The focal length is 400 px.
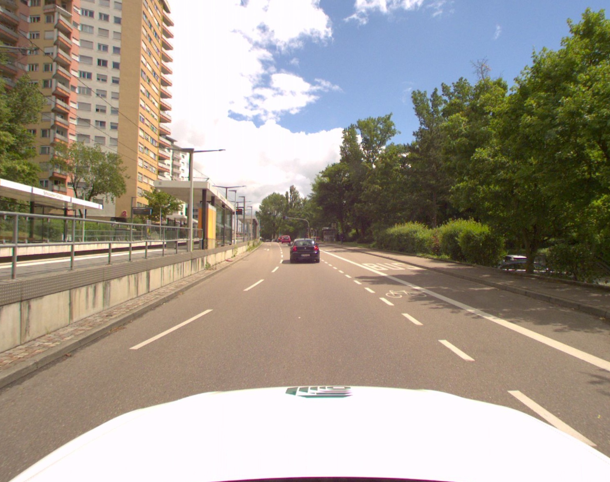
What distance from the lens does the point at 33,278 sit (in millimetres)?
5797

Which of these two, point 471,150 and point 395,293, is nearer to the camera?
point 395,293

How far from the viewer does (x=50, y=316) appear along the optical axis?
610 cm

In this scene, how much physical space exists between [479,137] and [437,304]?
762cm

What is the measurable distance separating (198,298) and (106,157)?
60126 millimetres

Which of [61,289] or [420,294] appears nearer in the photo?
[61,289]

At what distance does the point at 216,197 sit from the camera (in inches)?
808

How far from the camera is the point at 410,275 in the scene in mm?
15211

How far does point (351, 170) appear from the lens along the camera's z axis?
2318 inches

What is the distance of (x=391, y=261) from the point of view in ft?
76.8

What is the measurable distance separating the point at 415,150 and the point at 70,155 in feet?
152

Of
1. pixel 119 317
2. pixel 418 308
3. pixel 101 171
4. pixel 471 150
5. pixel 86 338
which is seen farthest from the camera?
pixel 101 171

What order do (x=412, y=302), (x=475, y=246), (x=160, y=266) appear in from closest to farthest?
1. (x=412, y=302)
2. (x=160, y=266)
3. (x=475, y=246)

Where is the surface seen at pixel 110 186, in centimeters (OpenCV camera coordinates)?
(-2913, -803, 6037)

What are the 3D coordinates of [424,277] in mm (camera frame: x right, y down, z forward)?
(4425, 1310, 14615)

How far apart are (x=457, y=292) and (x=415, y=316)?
3659mm

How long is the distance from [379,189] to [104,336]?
3397 centimetres

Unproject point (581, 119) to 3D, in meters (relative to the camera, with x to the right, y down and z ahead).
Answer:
(6.33, -2.73, 8.95)

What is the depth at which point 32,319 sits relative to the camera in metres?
5.68

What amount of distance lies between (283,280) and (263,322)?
7.01 metres

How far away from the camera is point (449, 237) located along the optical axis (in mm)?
21117

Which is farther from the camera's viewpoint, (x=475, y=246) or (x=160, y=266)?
(x=475, y=246)

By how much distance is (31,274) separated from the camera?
6517 millimetres
